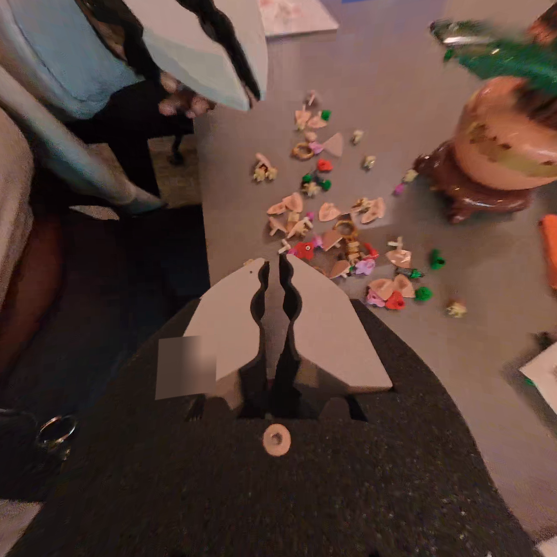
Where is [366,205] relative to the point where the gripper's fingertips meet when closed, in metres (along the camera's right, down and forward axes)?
(0.075, -0.050, 0.052)

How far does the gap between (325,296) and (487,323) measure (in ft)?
0.50

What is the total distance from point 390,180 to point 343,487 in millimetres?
233

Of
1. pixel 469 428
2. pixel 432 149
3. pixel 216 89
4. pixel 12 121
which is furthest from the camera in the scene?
pixel 432 149

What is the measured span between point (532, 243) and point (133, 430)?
28.9 cm

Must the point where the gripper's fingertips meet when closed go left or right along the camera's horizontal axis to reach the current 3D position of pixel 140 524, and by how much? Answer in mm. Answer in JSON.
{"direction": "left", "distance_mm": 22}

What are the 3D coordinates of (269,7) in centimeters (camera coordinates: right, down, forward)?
(-1.2, -36.4, 31.5)

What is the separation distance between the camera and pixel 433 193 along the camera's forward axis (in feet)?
0.69

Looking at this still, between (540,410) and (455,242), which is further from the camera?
(455,242)

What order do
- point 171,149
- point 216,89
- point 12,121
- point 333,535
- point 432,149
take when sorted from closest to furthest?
point 333,535 → point 216,89 → point 12,121 → point 432,149 → point 171,149

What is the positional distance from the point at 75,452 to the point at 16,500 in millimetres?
254

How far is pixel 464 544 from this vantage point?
3.7 cm

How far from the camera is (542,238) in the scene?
7.72 inches

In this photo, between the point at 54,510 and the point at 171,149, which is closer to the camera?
the point at 54,510

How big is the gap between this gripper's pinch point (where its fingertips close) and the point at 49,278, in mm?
191

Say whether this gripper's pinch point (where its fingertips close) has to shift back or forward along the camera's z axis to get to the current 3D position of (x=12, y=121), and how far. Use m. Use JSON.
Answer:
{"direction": "forward", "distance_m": 0.030}

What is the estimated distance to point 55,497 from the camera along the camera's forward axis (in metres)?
0.04

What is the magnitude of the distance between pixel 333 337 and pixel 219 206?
0.522 ft

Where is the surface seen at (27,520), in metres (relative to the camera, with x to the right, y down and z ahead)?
(-0.152, 0.147, 0.141)

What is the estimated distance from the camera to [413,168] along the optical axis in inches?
8.69

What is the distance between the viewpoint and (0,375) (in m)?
0.16

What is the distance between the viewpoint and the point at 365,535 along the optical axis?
38 millimetres

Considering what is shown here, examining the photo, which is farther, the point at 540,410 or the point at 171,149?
the point at 171,149

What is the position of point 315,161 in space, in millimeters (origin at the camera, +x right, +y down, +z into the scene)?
(35, -110, 220)

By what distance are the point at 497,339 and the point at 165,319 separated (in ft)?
1.00

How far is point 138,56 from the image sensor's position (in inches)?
5.16

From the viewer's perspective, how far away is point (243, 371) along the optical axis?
6.7 centimetres
